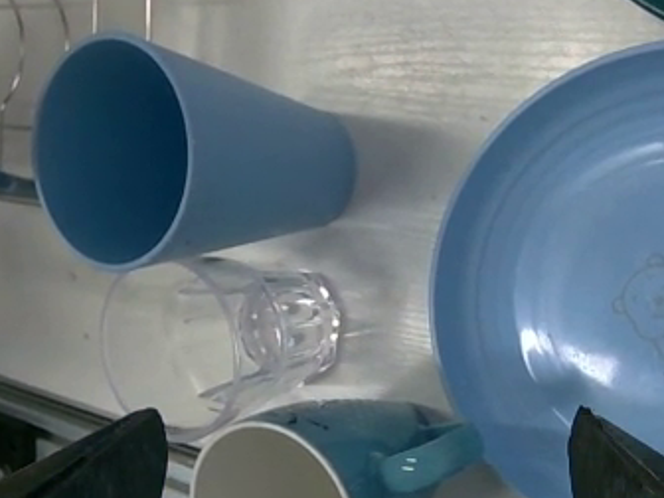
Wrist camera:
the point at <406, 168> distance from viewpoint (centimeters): 37.5
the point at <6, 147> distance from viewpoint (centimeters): 53.9
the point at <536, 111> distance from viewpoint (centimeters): 31.2
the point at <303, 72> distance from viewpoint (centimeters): 40.6
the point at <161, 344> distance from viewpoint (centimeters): 46.7
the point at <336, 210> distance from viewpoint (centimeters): 39.0
